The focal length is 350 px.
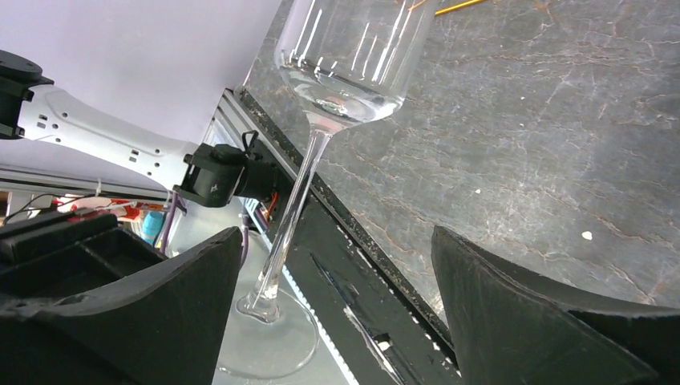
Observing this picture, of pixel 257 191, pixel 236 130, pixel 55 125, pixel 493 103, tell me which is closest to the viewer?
pixel 493 103

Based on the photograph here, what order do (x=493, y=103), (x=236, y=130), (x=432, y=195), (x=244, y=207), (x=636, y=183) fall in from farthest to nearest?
1. (x=236, y=130)
2. (x=244, y=207)
3. (x=432, y=195)
4. (x=493, y=103)
5. (x=636, y=183)

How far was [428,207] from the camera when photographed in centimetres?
38.0

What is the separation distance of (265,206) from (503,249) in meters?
0.387

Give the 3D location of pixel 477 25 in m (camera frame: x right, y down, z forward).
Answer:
(0.149, -0.180, 0.368)

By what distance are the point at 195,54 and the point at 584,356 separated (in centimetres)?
78.6

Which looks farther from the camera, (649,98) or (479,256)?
(649,98)

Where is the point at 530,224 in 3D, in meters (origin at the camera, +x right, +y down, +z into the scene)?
(0.171, 0.027, 0.306)

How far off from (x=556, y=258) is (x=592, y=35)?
0.631ft

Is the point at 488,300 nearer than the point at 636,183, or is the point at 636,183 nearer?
the point at 488,300

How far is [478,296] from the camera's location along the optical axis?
9.9 centimetres

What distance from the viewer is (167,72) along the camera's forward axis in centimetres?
69.3

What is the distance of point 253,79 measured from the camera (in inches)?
27.34

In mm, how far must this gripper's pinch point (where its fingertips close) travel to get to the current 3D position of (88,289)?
129

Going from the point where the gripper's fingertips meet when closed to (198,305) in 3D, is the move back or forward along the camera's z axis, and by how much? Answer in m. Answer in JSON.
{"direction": "back", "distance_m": 0.046}

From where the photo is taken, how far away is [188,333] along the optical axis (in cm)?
9.7

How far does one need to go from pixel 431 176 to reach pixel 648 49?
20.3 centimetres

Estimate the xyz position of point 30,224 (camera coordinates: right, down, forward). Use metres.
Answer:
(-0.156, 0.015, 0.173)

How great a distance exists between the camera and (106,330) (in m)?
0.063

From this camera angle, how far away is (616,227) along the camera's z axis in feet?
0.867

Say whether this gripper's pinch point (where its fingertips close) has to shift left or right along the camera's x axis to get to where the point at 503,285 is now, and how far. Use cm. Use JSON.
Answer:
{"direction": "right", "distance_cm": 4.2}

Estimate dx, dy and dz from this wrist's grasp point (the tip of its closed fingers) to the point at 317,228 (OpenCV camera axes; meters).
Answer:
(-0.028, 0.033, 0.346)

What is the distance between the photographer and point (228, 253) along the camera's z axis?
13.2cm

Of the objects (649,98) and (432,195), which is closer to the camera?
(649,98)

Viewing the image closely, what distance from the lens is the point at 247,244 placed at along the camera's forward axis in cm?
62.0

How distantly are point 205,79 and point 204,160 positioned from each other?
0.359 m

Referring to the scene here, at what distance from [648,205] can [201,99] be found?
0.766 metres
